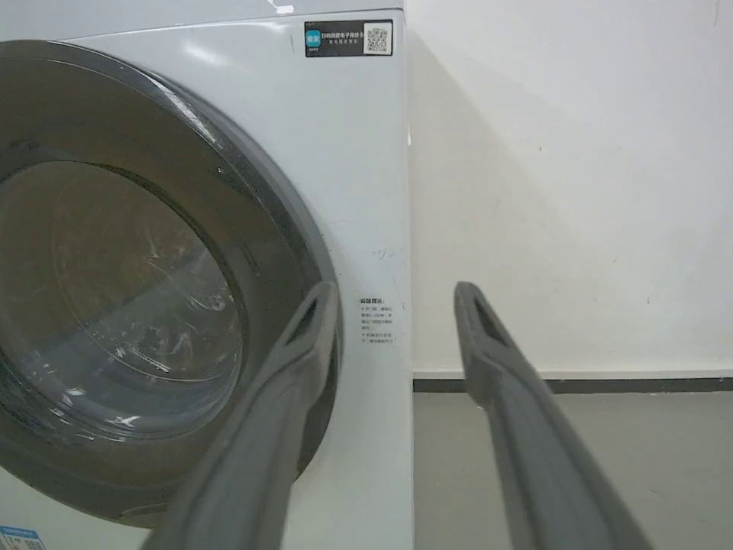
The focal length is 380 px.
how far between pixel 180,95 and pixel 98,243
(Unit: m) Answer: roughly 0.227 m
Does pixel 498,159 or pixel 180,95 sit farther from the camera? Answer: pixel 498,159
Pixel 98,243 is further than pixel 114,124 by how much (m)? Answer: roughly 0.123 m
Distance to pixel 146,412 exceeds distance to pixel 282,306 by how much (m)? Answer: roughly 0.137 m
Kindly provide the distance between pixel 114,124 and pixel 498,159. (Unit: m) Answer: roughly 0.682 m
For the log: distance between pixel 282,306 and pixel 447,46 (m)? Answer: roughly 0.651 m
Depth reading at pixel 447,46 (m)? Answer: roughly 0.711 m
